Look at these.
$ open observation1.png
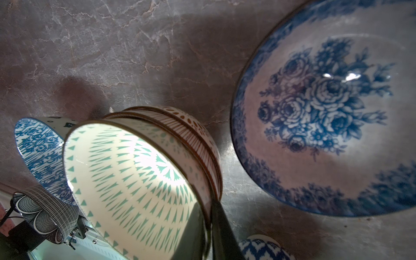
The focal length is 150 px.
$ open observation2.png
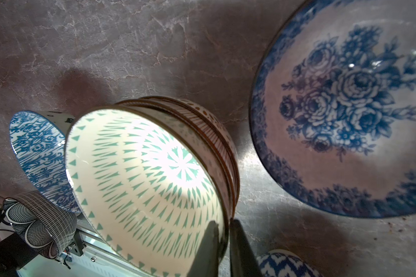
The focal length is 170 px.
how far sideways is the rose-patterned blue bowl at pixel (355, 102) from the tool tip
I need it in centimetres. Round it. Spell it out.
right by ten centimetres
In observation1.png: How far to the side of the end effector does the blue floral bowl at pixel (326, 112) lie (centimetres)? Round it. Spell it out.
right by ten centimetres
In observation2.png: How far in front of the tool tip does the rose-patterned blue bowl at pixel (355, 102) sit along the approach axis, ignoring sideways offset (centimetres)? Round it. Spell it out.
six centimetres
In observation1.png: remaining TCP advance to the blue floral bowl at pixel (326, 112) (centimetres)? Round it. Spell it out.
five centimetres
